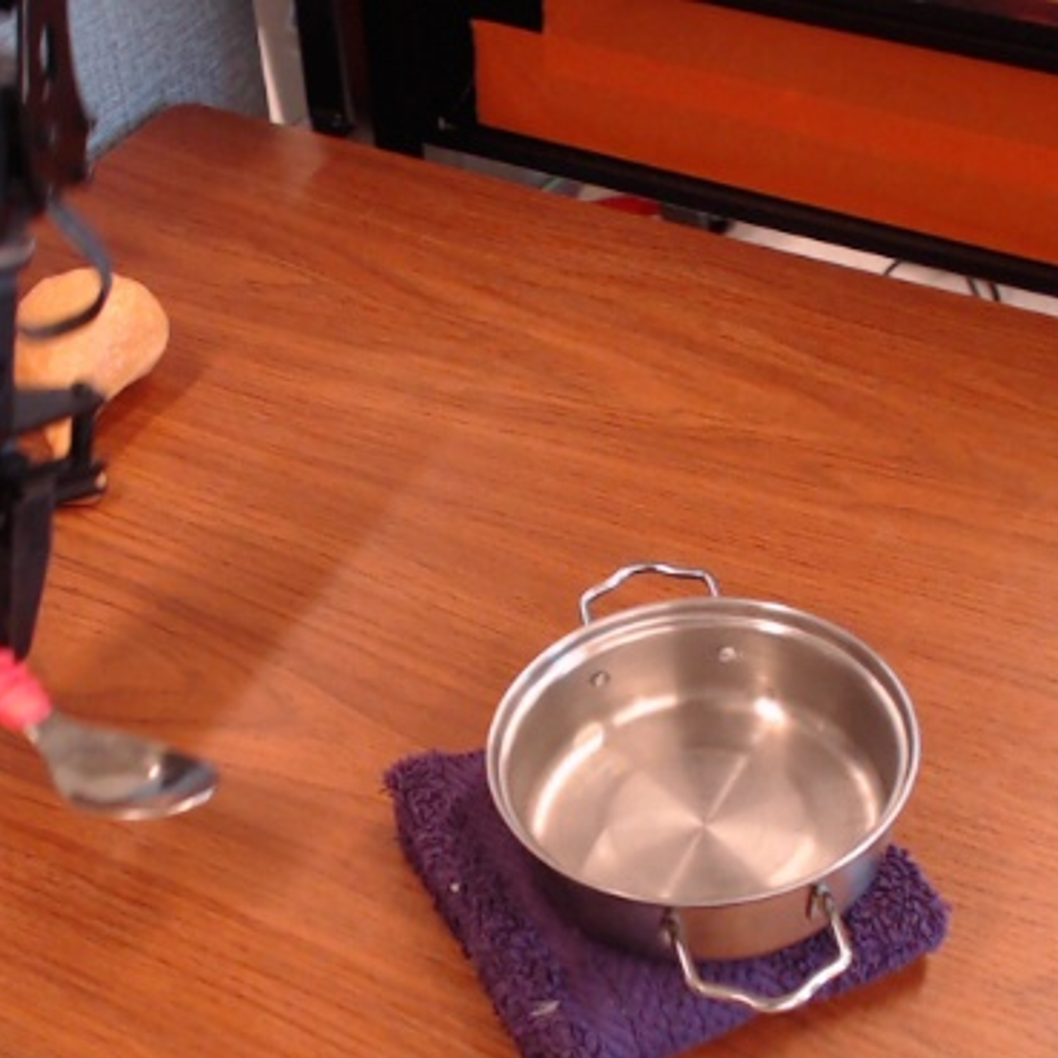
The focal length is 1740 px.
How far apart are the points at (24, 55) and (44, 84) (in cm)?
1.1
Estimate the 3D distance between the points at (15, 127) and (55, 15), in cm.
2.5
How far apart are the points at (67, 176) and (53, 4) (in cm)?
4.1
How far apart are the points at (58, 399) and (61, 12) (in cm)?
9.7
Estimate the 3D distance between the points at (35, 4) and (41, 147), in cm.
3.1
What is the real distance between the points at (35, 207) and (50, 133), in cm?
2.7
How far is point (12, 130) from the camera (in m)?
0.378
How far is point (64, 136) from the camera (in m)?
0.389
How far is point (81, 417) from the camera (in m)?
0.444
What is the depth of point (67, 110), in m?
0.387
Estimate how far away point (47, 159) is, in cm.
38.1
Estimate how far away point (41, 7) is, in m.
0.360
